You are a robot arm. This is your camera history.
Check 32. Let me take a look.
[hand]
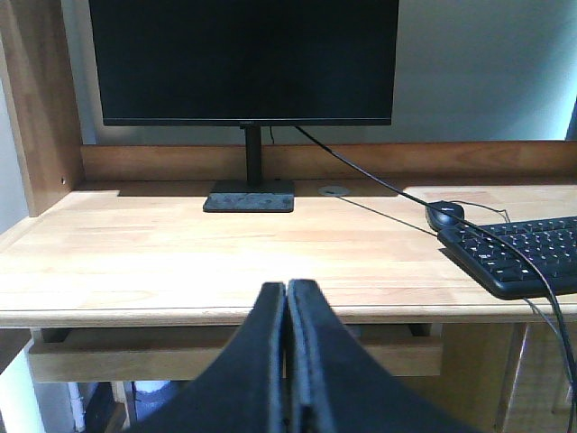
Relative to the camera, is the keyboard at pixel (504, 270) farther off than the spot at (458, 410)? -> No.
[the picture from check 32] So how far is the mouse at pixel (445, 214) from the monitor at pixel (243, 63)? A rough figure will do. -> Approximately 43 centimeters.
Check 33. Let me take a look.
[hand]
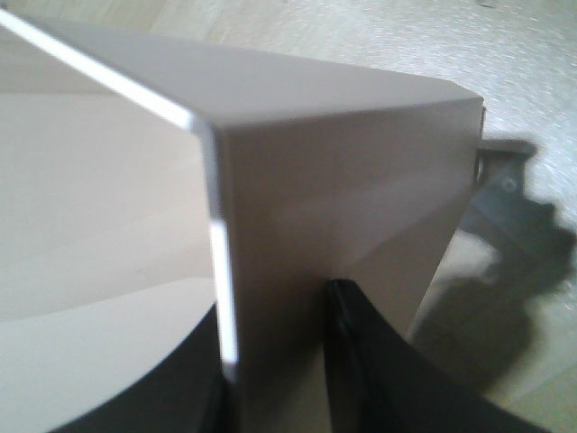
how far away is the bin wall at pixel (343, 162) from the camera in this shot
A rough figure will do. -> Looks like 9 centimeters.
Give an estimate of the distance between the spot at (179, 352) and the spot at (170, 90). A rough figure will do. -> Best guess: 4 centimeters.
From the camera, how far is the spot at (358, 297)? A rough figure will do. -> Depth: 9 centimeters.
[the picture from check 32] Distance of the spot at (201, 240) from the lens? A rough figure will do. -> About 72 centimeters.
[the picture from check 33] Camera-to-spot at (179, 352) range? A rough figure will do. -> Estimated at 8 centimeters.
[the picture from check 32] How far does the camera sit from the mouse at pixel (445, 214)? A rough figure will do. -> It's 71 centimeters away.
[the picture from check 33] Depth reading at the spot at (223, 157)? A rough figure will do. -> The spot at (223, 157) sits about 6 centimeters away.
